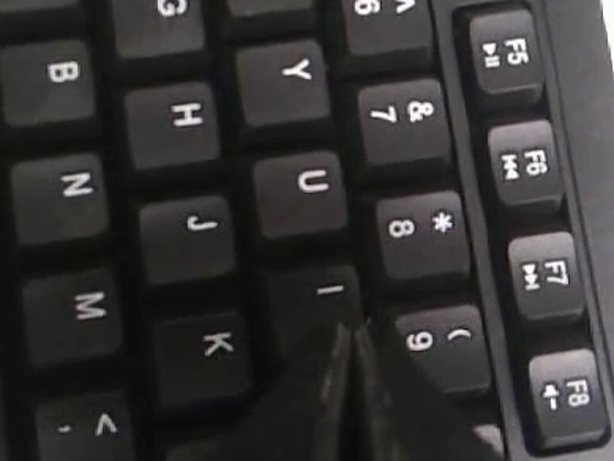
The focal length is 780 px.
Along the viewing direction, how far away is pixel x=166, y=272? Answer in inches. About 5.0 inches.
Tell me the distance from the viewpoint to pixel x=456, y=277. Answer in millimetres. About 127 millimetres.
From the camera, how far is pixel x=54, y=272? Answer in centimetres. About 12.8 centimetres.
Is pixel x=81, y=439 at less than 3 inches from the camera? Nope.
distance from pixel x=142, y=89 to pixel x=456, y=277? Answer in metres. About 0.060 metres.
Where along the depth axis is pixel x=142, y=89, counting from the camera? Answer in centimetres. About 12.8 centimetres.
